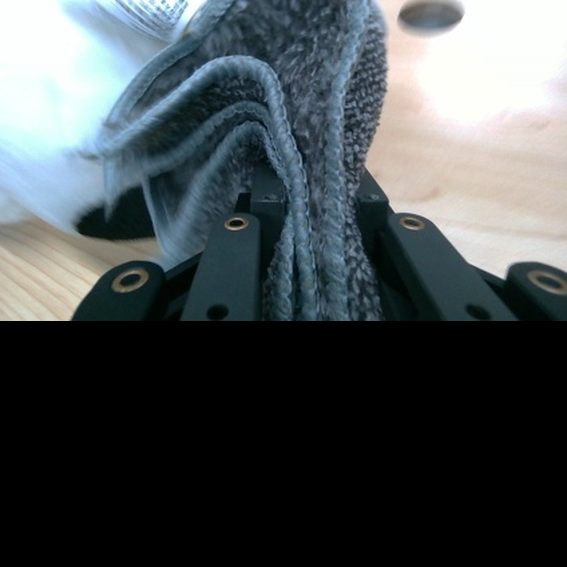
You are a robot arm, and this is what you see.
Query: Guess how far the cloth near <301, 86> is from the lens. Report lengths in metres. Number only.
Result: 0.086
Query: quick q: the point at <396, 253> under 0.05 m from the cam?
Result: No.
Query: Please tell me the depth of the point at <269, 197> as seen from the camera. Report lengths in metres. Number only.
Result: 0.075
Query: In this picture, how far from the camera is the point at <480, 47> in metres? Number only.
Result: 0.210
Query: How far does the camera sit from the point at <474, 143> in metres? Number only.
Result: 0.170
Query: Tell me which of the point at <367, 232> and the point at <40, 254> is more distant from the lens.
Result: point at <40, 254>
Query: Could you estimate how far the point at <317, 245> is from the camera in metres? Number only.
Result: 0.072
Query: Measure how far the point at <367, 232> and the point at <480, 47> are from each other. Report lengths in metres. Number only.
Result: 0.207
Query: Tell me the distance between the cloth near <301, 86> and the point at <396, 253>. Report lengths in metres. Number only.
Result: 0.052
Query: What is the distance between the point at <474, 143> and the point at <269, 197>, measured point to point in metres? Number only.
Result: 0.151
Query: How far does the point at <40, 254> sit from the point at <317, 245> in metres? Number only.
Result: 0.213
